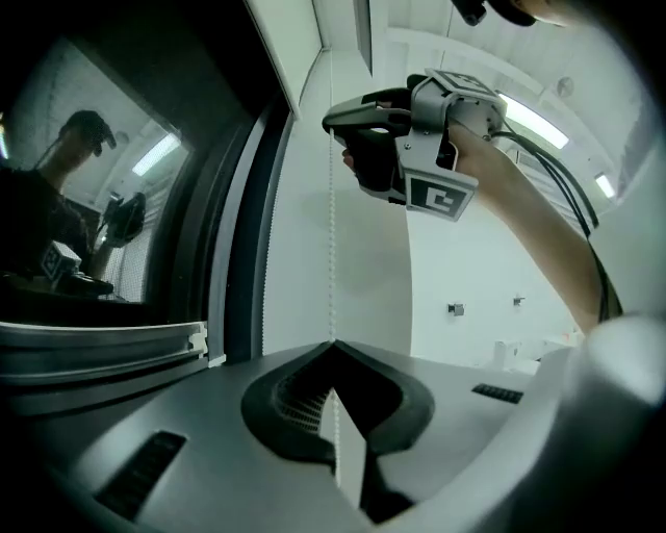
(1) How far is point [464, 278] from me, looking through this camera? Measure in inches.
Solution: 62.8 in
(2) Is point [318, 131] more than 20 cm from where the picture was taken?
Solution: yes
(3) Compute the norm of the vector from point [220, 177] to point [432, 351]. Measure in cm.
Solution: 213.8 cm
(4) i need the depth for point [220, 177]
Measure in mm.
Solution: 203 mm
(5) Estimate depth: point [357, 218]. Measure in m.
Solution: 0.264 m
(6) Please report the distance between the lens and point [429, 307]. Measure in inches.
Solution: 63.1 in
